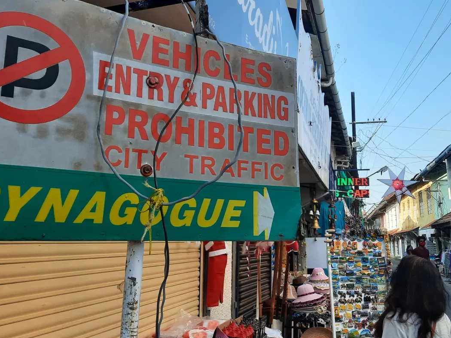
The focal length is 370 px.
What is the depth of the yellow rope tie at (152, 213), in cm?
155.8
